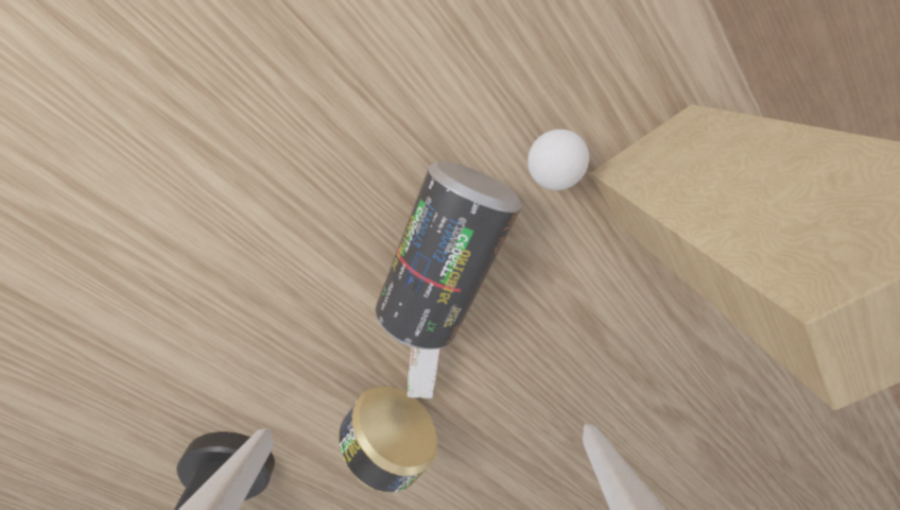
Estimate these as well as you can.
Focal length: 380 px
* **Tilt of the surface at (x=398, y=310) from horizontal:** 38 degrees
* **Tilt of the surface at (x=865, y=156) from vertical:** 0 degrees
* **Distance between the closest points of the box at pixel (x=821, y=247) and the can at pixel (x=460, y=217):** 6.0 cm
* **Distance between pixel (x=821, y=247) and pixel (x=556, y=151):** 13.7 cm
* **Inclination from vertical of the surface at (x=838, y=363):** 90 degrees
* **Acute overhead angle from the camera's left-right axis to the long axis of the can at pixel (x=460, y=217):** 68 degrees
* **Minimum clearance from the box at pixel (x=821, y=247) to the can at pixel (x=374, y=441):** 24.2 cm
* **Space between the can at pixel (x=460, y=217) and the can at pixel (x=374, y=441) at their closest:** 9.4 cm
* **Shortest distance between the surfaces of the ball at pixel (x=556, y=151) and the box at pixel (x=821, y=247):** 1.6 cm
